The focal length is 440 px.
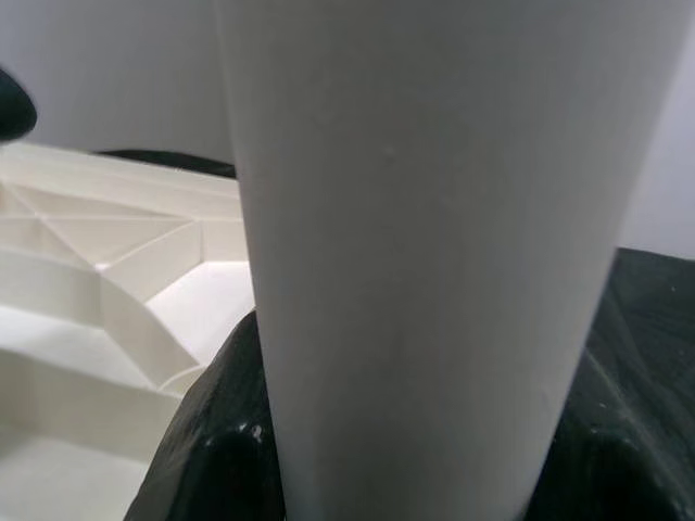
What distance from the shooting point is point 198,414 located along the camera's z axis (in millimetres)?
58

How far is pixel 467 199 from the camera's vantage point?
0.05 m

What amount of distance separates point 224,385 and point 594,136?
55 mm

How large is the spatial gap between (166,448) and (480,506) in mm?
42

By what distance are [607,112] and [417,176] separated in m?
0.02

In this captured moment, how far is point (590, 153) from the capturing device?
0.158ft

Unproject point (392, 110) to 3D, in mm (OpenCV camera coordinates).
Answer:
(5, -15, 44)

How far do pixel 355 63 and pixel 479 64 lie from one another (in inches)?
0.47

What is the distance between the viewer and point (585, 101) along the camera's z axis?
4.5 centimetres

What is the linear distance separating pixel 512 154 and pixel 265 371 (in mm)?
41

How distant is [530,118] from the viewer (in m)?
0.04

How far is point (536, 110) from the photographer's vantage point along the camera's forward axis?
44mm

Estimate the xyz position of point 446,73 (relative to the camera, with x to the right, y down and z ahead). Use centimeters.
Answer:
(1.0, -1.8, 4.2)

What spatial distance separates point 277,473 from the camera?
2.37 inches

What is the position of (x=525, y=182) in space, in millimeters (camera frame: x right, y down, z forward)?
(19, -8, 47)

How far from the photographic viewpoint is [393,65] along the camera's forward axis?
0.04 metres

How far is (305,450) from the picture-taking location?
0.188 ft
